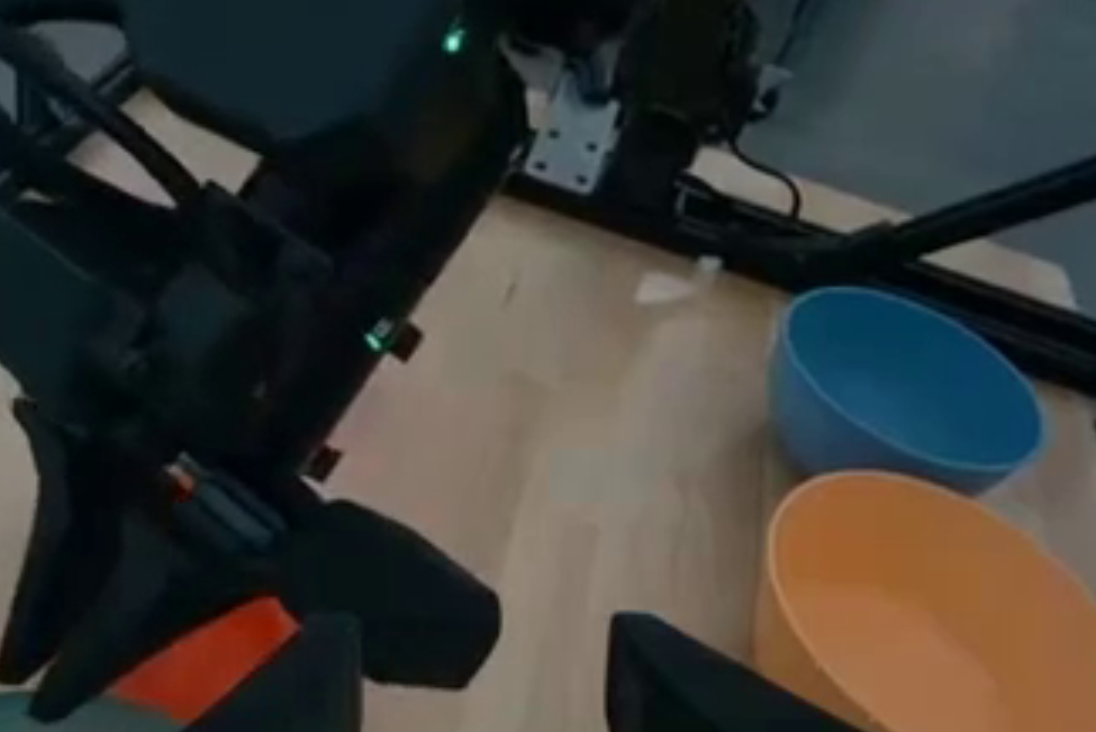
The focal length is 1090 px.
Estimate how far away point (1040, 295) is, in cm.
82.1
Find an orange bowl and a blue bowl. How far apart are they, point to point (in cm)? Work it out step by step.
Orange bowl: pixel (932, 629), depth ~ 55.9 cm
Blue bowl: pixel (902, 396), depth ~ 65.0 cm
Difference in the image plane ~ 12.9 cm
Depth difference = 65.0 - 55.9 = 9.1 cm
Straight-line distance = sqrt(difference in the image plane**2 + depth difference**2) = sqrt(12.9**2 + 9.1**2) = 15.8 cm
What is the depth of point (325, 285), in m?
0.26
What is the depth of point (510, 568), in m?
0.54
